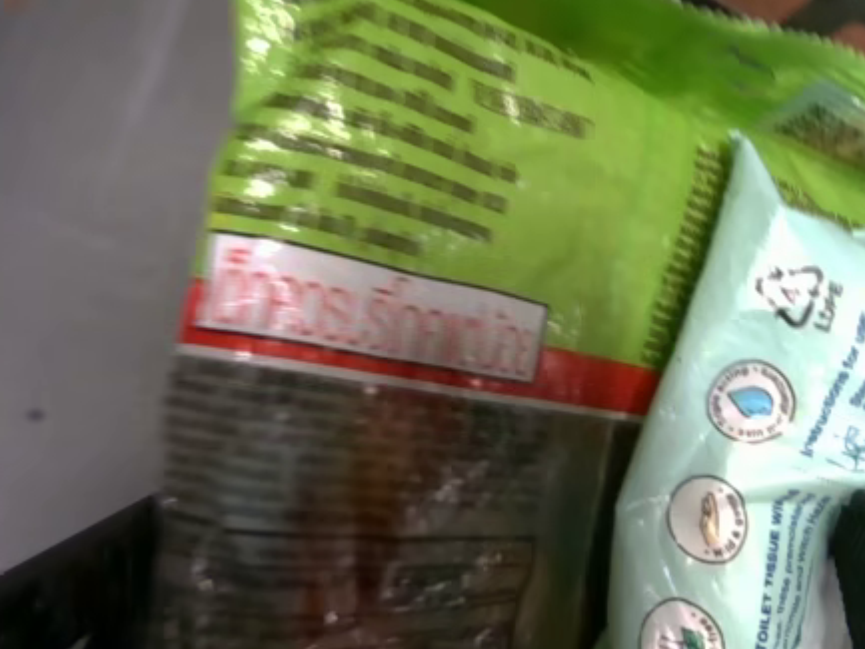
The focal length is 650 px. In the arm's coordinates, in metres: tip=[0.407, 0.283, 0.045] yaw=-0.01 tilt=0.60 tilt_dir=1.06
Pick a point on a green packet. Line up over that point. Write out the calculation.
Green packet: pixel (468, 178)
Where the gripper would land: (511, 527)
Error right in the image ≈ -0.011 m
Error up in the image ≈ 0.047 m
Image right, in the arm's axes = (cos(yaw), sin(yaw)) = (cos(-0.01), sin(-0.01)) = (1.000, -0.010)
Image up, in the arm's axes = (-sin(yaw), cos(yaw)) = (0.010, 1.000)
Move = error right · image right + error up · image up = -0.011 · (1.000, -0.010) + 0.047 · (0.010, 1.000) = (-0.011, 0.047) m
Goal = tip + move = (0.407, 0.283) + (-0.011, 0.047) = (0.396, 0.330) m
Distance to move = √((-0.011)² + 0.047²) = 0.048 m
Lined up before the move (within 0.02 m)? 0.048 ≥ 0.02, so no
